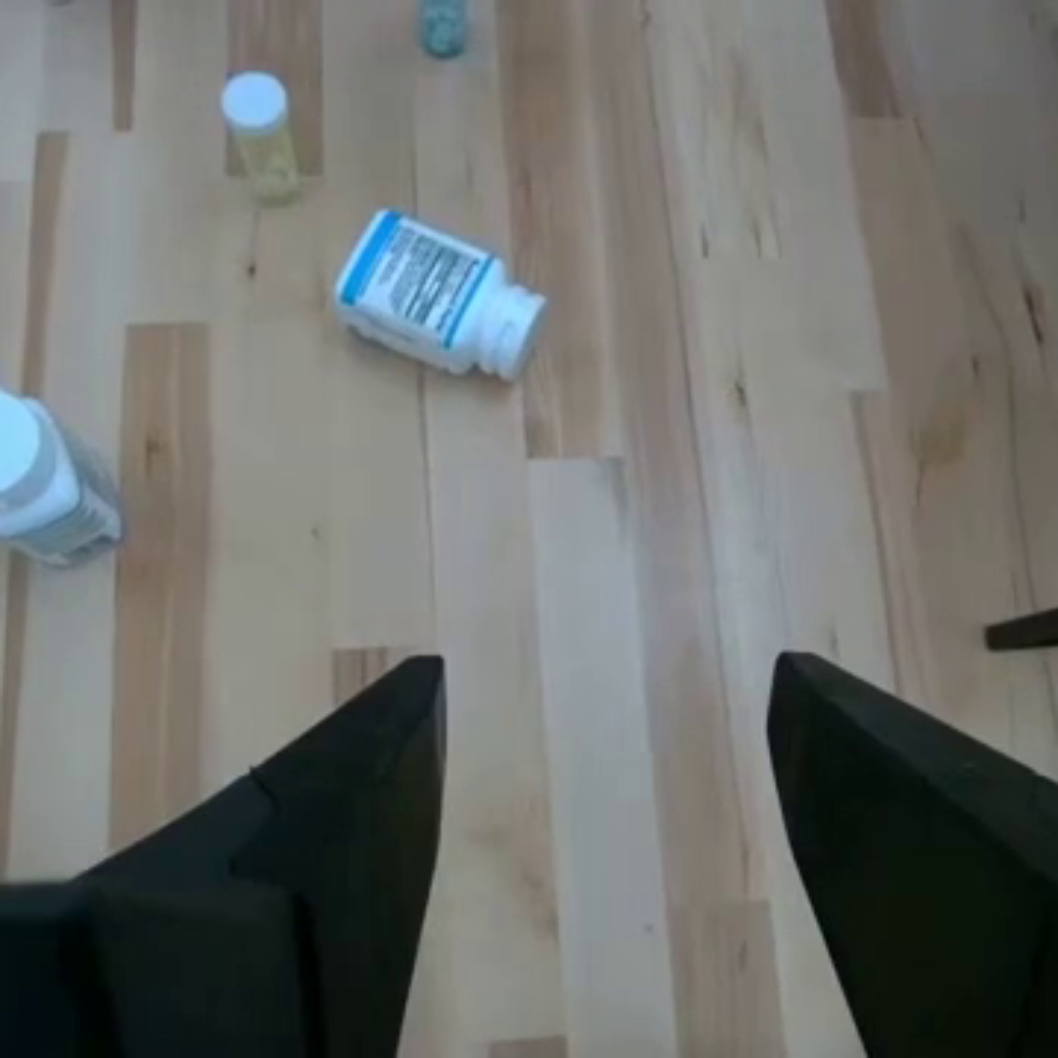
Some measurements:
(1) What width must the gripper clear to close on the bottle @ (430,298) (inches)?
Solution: 2.1
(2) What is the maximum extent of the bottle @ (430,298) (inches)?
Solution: 3.4
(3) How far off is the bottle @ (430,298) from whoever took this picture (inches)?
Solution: 15.8
